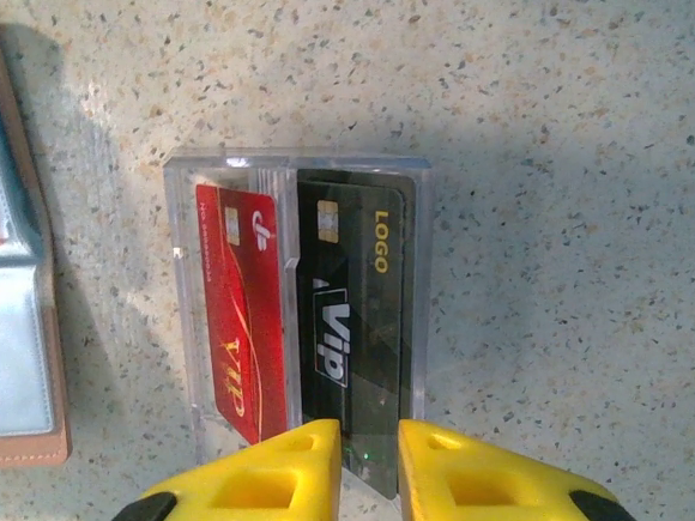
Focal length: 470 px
How much more depth does the spot at [138, 306] have than the red plastic credit card at [245, 310]?
a) 1.4 inches
b) 0.9 inches
=> a
I want to know how far the black plastic credit card at [355, 310] is from the red plastic credit card at [245, 310].
a) 1.0 inches
b) 1.5 inches
=> b
What's the camera's distance to the black plastic credit card at [355, 310]?
a) 4.9 inches
b) 7.0 inches
=> a
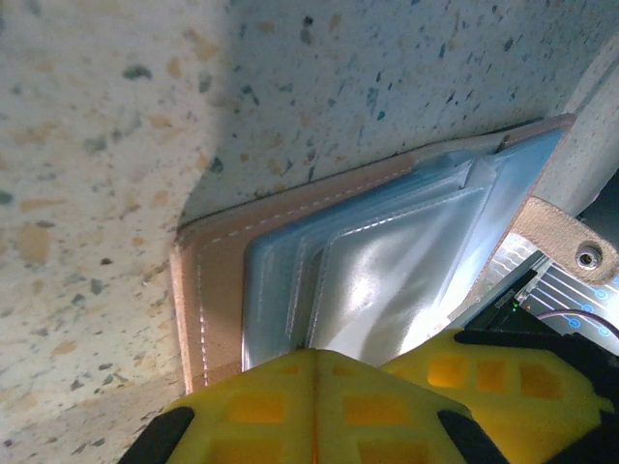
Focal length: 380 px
How much more depth does the spot at [500, 436] have than the holder at [207, 290]?
a) 1.4 inches
b) 1.0 inches
=> a
I want to know how far the spot at [354, 255] is from the holder at [207, 290].
a) 2.3 inches
b) 1.4 inches
c) 0.9 inches
=> b
What's the camera's distance to the spot at [400, 245]?
a) 6.1 inches
b) 4.0 inches
c) 2.6 inches
=> b
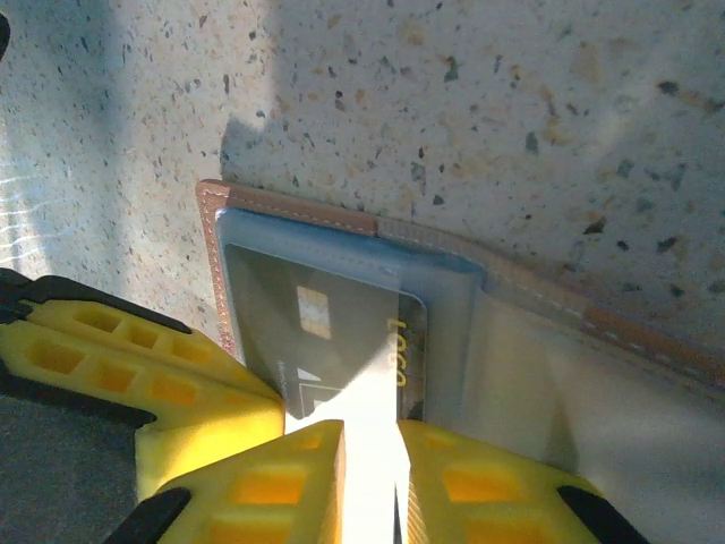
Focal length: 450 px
I want to know how far the spot at [457, 311] is from the dark card at [327, 340].
a) 1.2 inches
b) 0.7 inches
c) 0.4 inches
d) 2.1 inches
=> a
What's the camera's distance to the dark card at [327, 340]?
a) 3.7 inches
b) 1.0 inches
c) 1.6 inches
d) 2.4 inches
=> a
